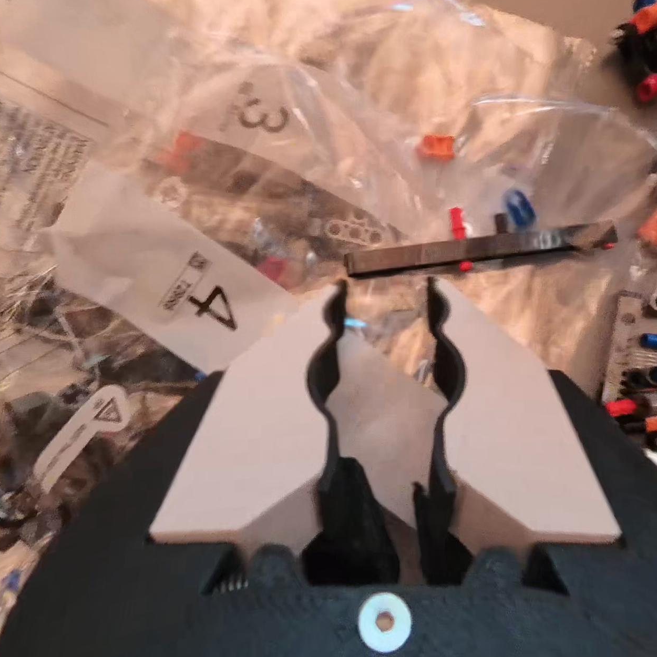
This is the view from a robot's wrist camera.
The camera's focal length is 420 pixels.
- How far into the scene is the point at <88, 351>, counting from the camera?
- About 16.5 cm
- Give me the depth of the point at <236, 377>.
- About 9.6 cm
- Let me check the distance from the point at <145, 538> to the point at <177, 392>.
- About 8.9 cm
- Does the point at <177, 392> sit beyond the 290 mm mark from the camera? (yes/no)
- No
